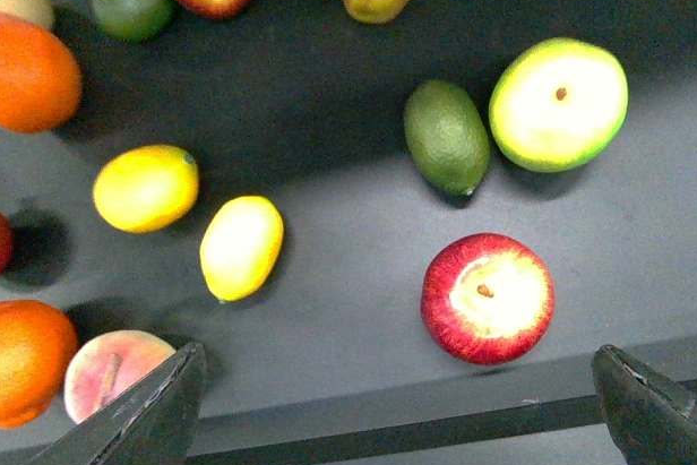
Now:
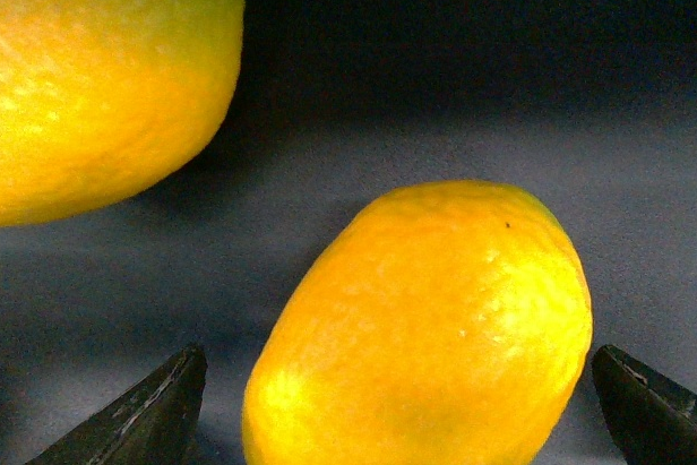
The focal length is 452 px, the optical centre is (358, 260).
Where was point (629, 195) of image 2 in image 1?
[314, 210]
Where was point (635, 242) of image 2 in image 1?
[318, 223]
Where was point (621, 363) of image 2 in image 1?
on the gripper
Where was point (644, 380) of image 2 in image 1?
on the gripper
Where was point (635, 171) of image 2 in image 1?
[315, 204]
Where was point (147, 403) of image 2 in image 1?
on the gripper
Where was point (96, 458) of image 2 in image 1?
on the gripper
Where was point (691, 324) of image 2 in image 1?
[336, 243]
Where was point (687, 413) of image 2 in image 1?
on the gripper
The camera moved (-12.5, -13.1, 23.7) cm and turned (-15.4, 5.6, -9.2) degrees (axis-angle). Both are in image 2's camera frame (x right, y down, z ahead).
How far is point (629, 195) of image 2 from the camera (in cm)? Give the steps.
In image 1: (314, 210)
Lens distortion: small
With the camera's turn undone = (314, 210) rotated by (15.4, -5.6, 9.2) degrees = (284, 68)
Disparity in x = 284 - 629 = -345 px
Pixels from centre = 284 - 358 = -74 px
Depth = (focal length × move right - pixels from centre × move ahead) / disparity = (452 × (-12.5) - (-74) × 23.7) / (-345) = (-5650 - (-1753.8)) / (-345) = -3896.2 / (-345) = 11.3 cm
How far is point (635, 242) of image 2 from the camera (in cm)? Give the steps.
In image 1: (318, 223)
Lens distortion: small
With the camera's turn undone = (318, 223) rotated by (15.4, -5.6, 9.2) degrees = (286, 83)
Disparity in x = 286 - 635 = -349 px
Pixels from centre = 286 - 358 = -72 px
Depth = (focal length × move right - pixels from centre × move ahead) / disparity = (452 × (-12.5) - (-72) × 23.7) / (-349) = (-5650 - (-1706.4)) / (-349) = -3943.6 / (-349) = 11.3 cm
